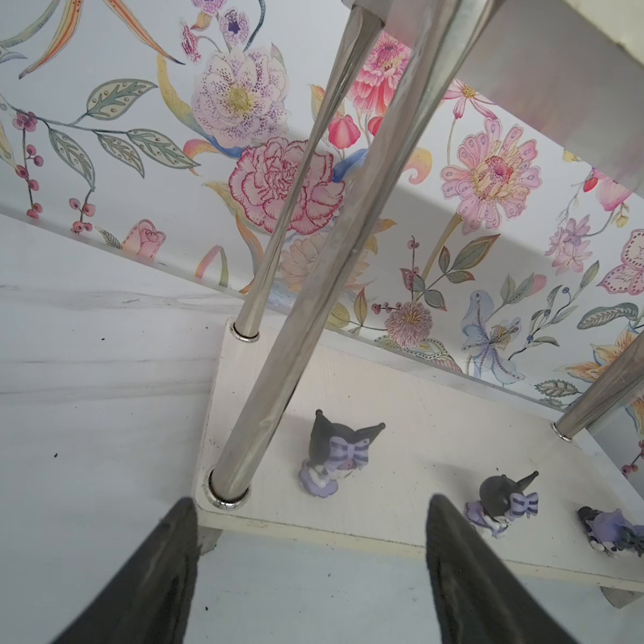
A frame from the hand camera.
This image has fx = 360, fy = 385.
Prompt: Nudging the black-and-purple figurine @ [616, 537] sideways with fingers on its right side in the camera's view: toward the gripper or away from the gripper?
Response: toward the gripper

Prompt: To drag the black-and-purple figurine toward the middle of the image, which side of it do you hold, right or left?
Response: left

